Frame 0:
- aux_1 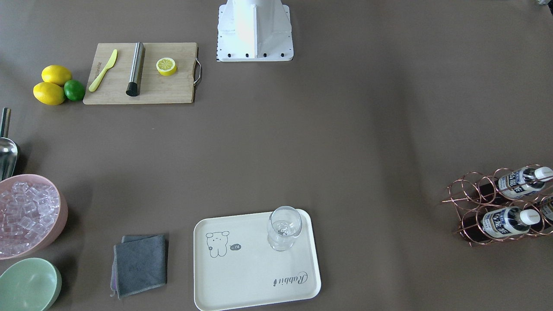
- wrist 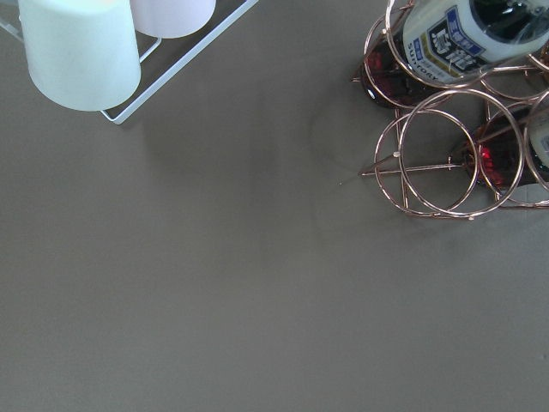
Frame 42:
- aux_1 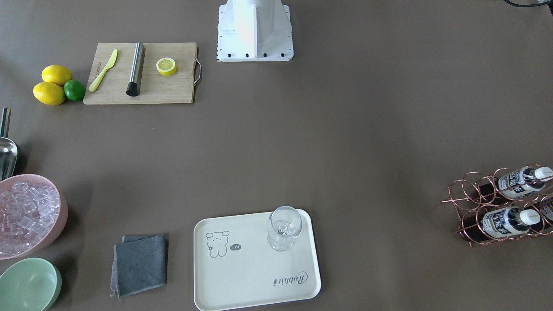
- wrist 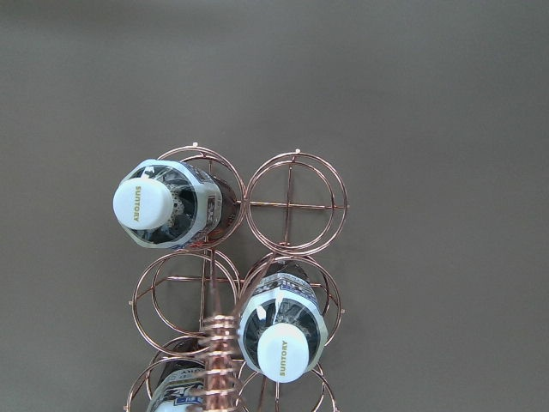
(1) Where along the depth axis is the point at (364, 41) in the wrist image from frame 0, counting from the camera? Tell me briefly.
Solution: About 390 mm from the camera.
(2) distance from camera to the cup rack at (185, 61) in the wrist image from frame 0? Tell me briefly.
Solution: Maybe 381 mm.
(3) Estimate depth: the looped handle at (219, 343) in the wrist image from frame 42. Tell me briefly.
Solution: 290 mm, roughly.
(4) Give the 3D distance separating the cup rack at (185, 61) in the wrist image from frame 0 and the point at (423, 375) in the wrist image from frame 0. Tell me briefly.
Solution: Estimated: 378 mm.
